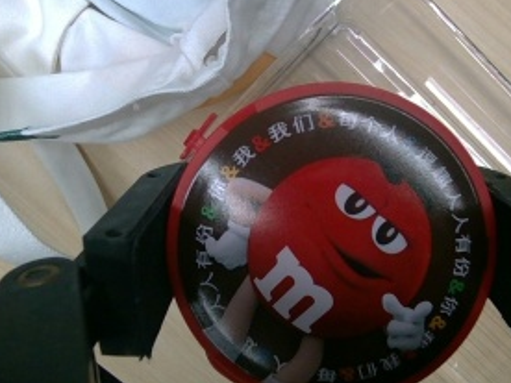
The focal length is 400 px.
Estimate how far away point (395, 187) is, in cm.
6.7
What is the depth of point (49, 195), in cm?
23.9
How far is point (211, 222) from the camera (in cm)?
6.8
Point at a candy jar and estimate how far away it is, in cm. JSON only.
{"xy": [330, 235], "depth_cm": 6.8}
